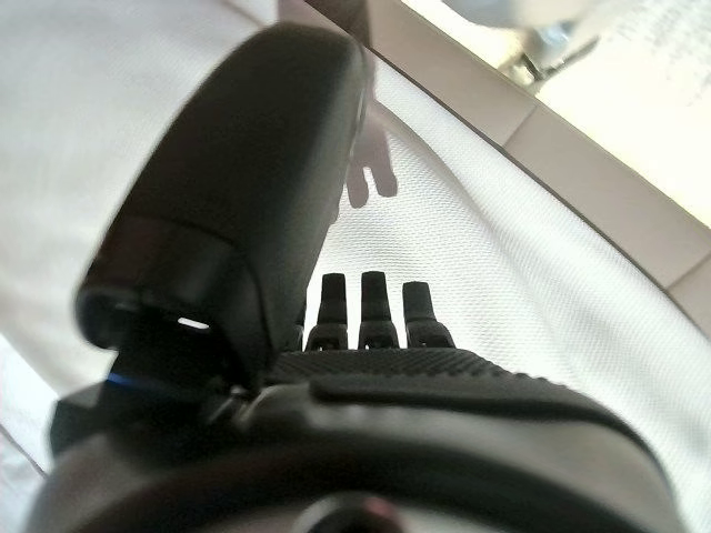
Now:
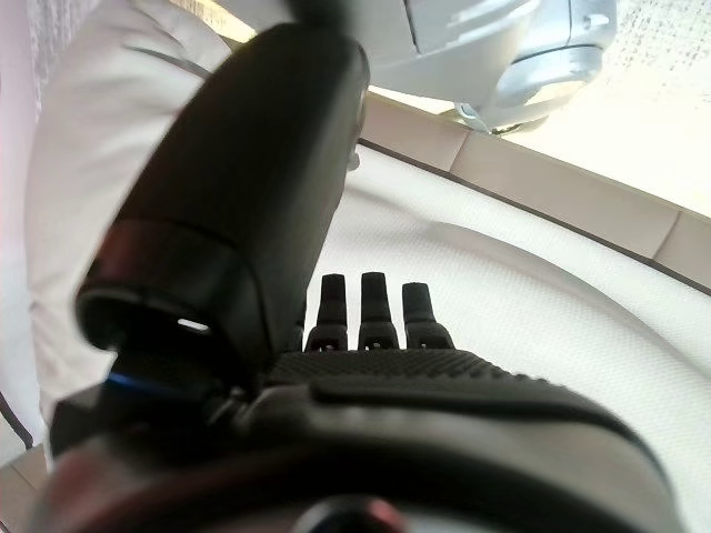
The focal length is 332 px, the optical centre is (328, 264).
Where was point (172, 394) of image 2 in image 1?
on the gripper
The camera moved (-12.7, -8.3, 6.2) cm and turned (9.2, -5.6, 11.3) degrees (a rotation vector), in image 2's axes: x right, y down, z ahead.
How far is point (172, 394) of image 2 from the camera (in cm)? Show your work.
In image 1: it moves with the camera, so can't triangulate
Depth ≈ 5.0 cm
